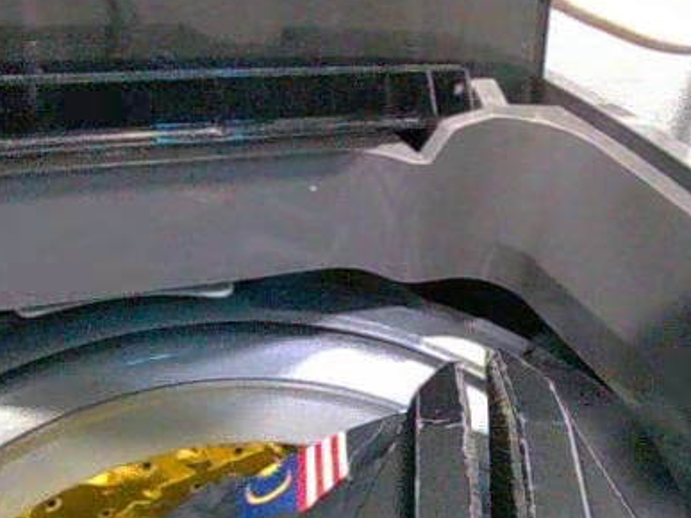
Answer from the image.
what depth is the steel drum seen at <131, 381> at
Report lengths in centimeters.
39 centimeters
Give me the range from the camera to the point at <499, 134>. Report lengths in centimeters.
33 centimeters
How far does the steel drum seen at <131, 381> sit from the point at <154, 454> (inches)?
2 inches
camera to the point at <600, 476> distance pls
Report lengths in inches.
3 inches
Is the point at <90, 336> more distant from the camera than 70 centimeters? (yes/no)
no
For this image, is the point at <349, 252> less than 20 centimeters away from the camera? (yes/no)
no
